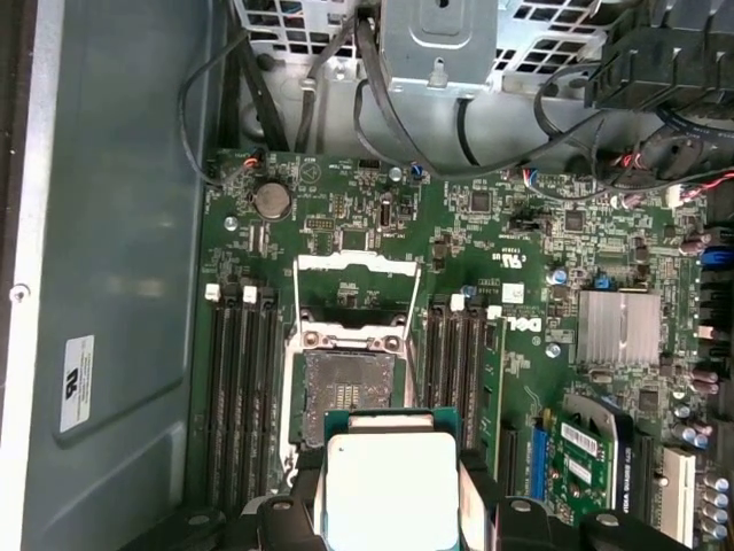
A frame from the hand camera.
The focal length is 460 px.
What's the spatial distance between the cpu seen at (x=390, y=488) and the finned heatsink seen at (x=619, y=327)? About 186 millimeters apart.
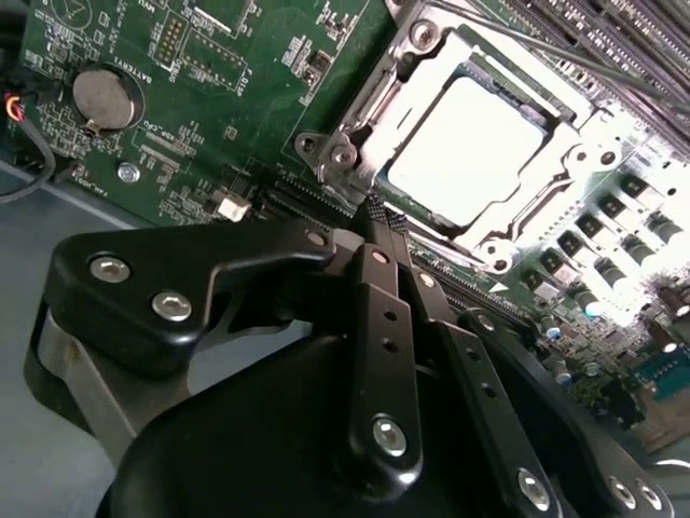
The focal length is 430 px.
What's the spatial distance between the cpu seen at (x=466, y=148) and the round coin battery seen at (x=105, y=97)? About 123 millimeters apart.
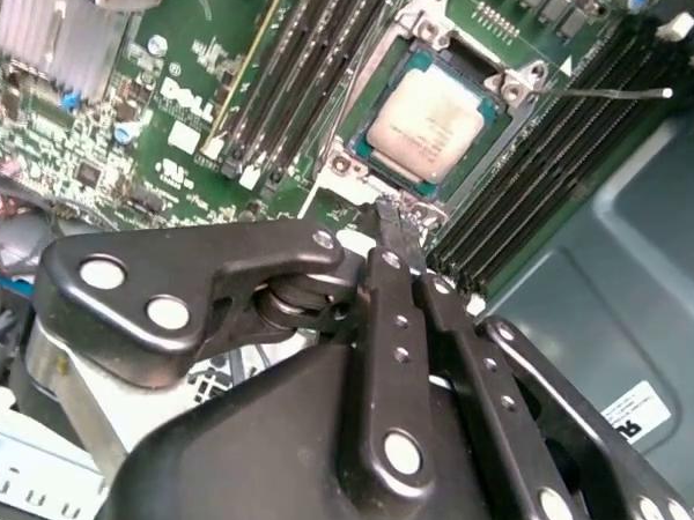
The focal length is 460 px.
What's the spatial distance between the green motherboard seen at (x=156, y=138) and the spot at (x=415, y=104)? About 127 millimeters apart.
